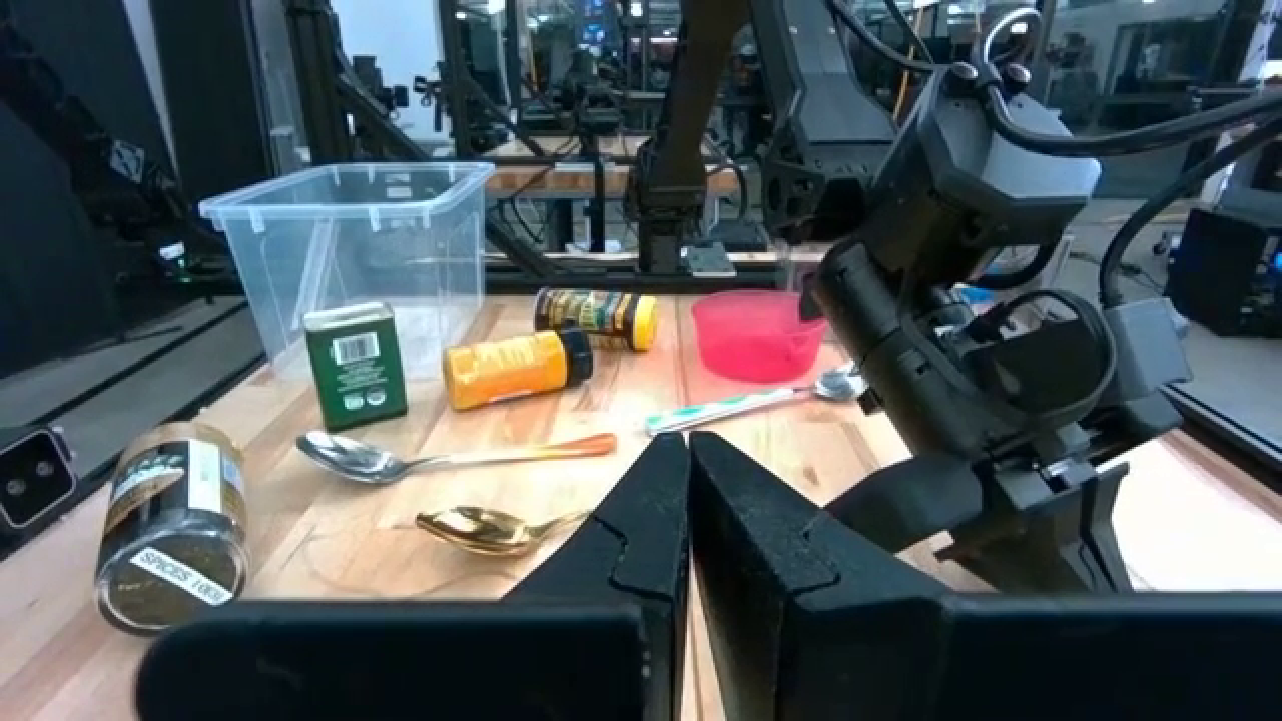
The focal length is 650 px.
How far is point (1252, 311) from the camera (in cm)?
296.2
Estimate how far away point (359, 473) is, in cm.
39.7
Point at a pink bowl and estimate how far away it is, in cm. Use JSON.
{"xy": [758, 347], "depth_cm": 52.8}
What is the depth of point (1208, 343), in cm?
295.8
